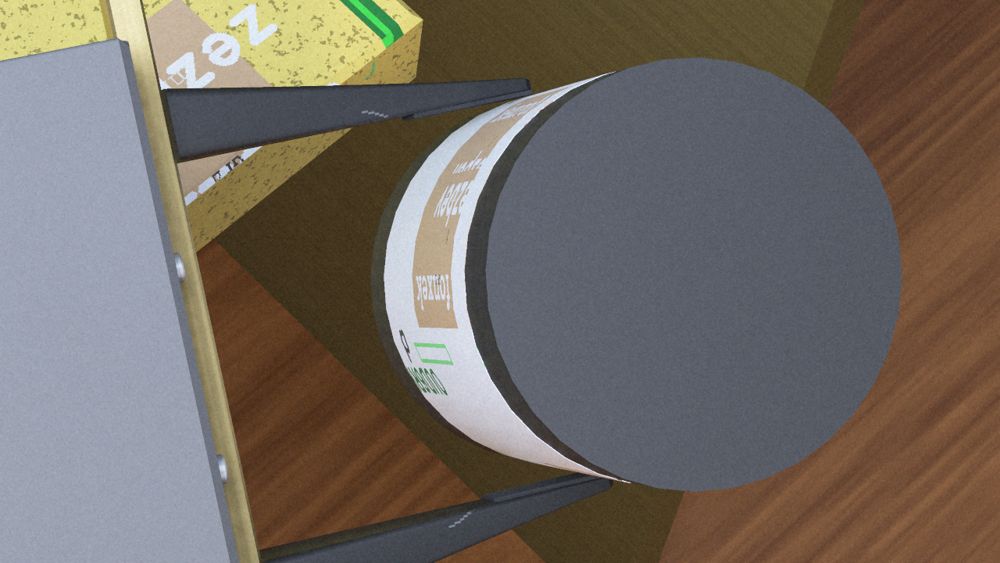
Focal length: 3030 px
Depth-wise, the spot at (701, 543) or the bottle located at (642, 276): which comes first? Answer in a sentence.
Weighing the spot at (701, 543) against the bottle located at (642, 276) for camera distance, the nearer is the bottle located at (642, 276).
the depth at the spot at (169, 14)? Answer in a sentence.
Measured from the camera, the spot at (169, 14) is 69.0cm away.
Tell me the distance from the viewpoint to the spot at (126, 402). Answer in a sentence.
The camera is separated from the spot at (126, 402) by 49.1cm.
